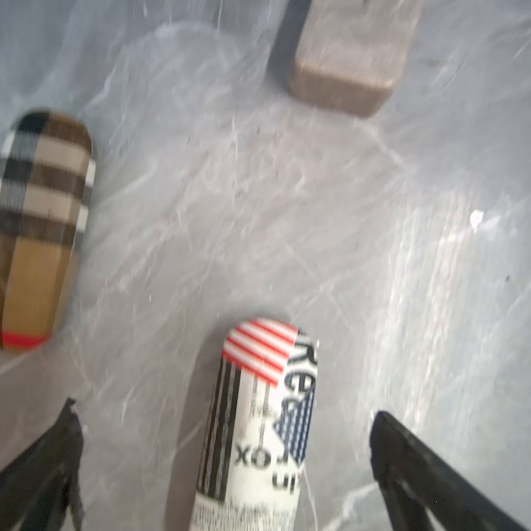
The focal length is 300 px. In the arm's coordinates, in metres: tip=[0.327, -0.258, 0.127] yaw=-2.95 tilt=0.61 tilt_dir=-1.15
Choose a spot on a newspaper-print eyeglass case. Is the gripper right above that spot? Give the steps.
Newspaper-print eyeglass case: at (253, 427)
Where the gripper would land: (250, 371)
Gap right in the image: about 0.002 m
Gap up in the image: about -0.029 m
Image right, in the arm's axes = (cos(yaw), sin(yaw)) = (cos(-2.95), sin(-2.95)) = (-0.982, -0.190)
Image up, in the arm's axes = (-sin(yaw), cos(yaw)) = (0.190, -0.982)
Move = gap right * image right + gap up * image up = 0.002 * (-0.982, -0.190) + (-0.029) * (0.190, -0.982) = (-0.007, 0.028) m
Goal = tip + move = (0.327, -0.258) + (-0.007, 0.028) = (0.320, -0.230) m
Distance to move = sqrt((-0.007)^2 + 0.028^2) = 0.029 m
Lined up (within 0.02 m)? 0.029 >= 0.02, so no
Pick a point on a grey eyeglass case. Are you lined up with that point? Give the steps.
Grey eyeglass case: at (352, 55)
Where the gripper would land: (250, 371)
Gap right in the image: about 0.065 m
Gap up in the image: about 0.178 m
Image right, in the arm's axes = (cos(yaw), sin(yaw)) = (cos(-2.95), sin(-2.95)) = (-0.982, -0.190)
Image up, in the arm's axes = (-sin(yaw), cos(yaw)) = (0.190, -0.982)
Move = gap right * image right + gap up * image up = 0.065 * (-0.982, -0.190) + 0.178 * (0.190, -0.982) = (-0.030, -0.187) m
Goal = tip + move = (0.327, -0.258) + (-0.030, -0.187) = (0.297, -0.445) m
Distance to move = sqrt((-0.030)^2 + (-0.187)^2) = 0.189 m
Lined up (within 0.02 m)? 0.189 >= 0.02, so no
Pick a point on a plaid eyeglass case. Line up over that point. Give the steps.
Plaid eyeglass case: at (32, 229)
Where the gripper would land: (250, 371)
Gap right in the image: about -0.142 m
Gap up in the image: about 0.083 m
Image right, in the arm's axes = (cos(yaw), sin(yaw)) = (cos(-2.95), sin(-2.95)) = (-0.982, -0.190)
Image up, in the arm's axes = (-sin(yaw), cos(yaw)) = (0.190, -0.982)
Move = gap right * image right + gap up * image up = -0.142 * (-0.982, -0.190) + 0.083 * (0.190, -0.982) = (0.155, -0.055) m
Goal = tip + move = (0.327, -0.258) + (0.155, -0.055) = (0.482, -0.313) m
Distance to move = sqrt(0.155^2 + (-0.055)^2) = 0.164 m
Lined up before the move (within 0.02 m)? 0.164 >= 0.02, so no
